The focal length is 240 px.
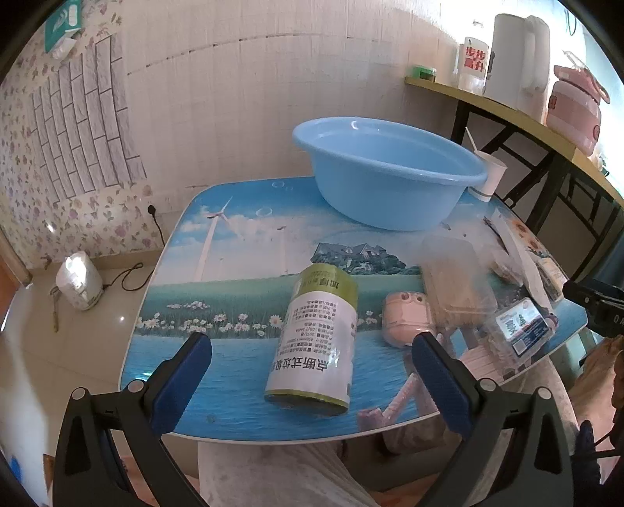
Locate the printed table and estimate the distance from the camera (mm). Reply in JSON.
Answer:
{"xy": [234, 312], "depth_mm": 191}

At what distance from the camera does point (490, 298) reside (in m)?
0.172

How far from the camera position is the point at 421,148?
334mm

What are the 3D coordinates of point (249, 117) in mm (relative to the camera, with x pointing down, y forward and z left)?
(-434, 601, 183)

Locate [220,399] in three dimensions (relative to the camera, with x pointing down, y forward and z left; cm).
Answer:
(9.3, 13.8, 6.3)

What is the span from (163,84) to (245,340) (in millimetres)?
767

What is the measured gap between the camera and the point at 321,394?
103 mm

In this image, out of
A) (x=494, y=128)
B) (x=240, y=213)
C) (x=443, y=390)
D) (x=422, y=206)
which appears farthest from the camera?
(x=494, y=128)

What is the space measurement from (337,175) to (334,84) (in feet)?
1.769

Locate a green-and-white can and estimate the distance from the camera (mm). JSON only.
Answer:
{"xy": [316, 343], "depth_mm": 122}

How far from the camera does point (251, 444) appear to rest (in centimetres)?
11.7

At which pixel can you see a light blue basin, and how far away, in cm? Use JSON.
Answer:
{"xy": [384, 172], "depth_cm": 18.0}

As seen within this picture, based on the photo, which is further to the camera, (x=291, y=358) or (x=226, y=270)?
(x=226, y=270)

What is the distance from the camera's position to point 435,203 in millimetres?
215

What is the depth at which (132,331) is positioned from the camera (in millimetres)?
168

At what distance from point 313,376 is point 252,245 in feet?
0.568

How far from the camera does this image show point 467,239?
27.0cm

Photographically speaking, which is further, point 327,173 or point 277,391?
point 327,173

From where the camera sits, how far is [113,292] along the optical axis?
0.851 metres

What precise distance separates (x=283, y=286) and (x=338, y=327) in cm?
9.1

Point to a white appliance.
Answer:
[80, 281]
